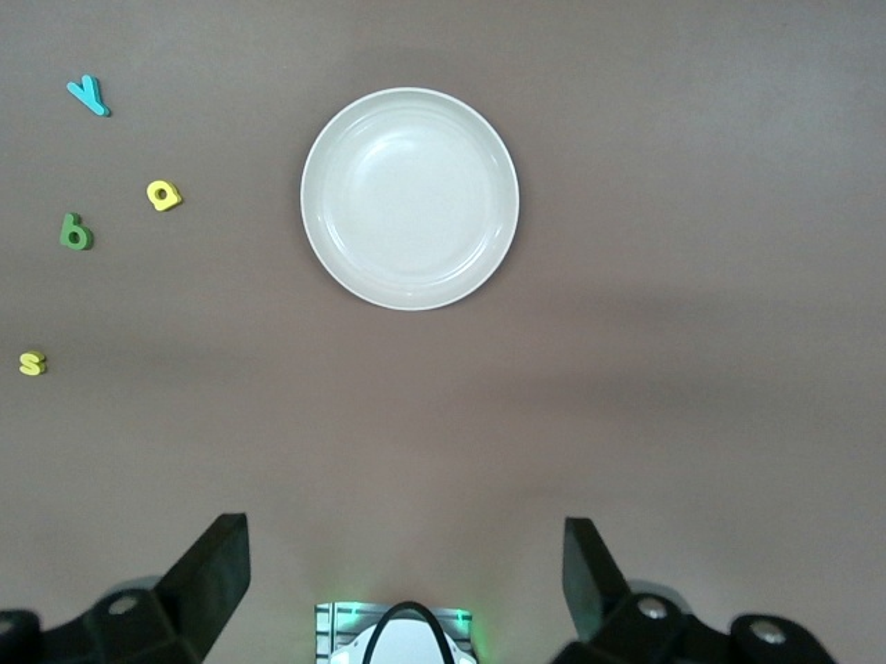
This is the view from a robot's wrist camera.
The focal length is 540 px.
Distance from the claw tips to the beige plate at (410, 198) is estimated at 390 millimetres.
